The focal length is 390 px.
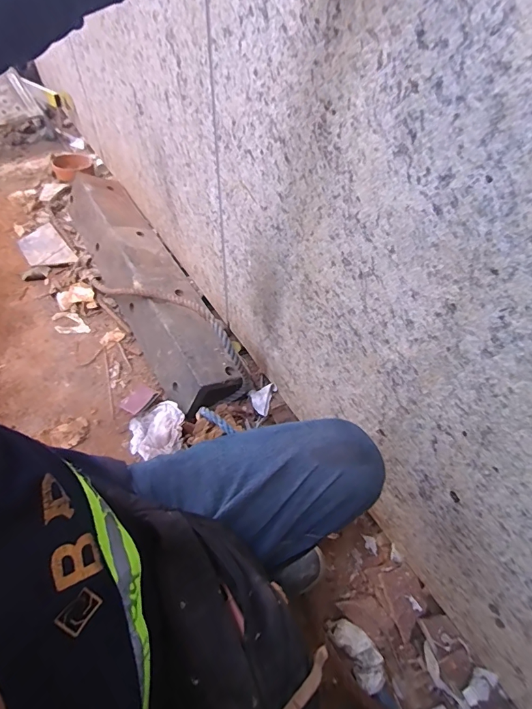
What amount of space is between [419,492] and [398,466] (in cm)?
4.8

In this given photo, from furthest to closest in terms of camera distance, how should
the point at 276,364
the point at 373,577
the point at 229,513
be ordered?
the point at 276,364 > the point at 373,577 > the point at 229,513

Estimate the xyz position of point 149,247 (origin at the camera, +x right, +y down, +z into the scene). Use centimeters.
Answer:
(-36.3, -33.3, 122.8)

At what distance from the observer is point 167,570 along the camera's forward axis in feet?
1.125

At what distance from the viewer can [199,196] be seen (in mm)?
875

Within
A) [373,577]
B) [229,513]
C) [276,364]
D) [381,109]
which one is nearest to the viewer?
[381,109]

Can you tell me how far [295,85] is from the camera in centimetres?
46.8

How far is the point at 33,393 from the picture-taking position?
3.350ft

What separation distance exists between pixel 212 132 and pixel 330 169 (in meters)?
0.340

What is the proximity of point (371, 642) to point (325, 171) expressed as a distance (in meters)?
0.759

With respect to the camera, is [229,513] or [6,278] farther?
[6,278]

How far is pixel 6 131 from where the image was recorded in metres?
1.908

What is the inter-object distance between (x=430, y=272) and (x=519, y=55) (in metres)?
0.183

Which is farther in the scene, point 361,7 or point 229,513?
point 229,513

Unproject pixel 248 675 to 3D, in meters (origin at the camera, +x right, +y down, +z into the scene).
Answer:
(-0.014, 0.253, 0.303)

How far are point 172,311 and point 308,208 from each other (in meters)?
0.577

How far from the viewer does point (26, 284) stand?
4.208 ft

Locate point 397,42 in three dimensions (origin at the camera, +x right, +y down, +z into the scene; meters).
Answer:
(0.113, -0.268, 0.337)

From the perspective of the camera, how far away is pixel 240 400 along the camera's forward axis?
1.019 meters

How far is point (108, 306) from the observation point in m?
1.204

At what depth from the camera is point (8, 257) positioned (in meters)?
1.369

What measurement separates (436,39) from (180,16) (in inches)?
20.15
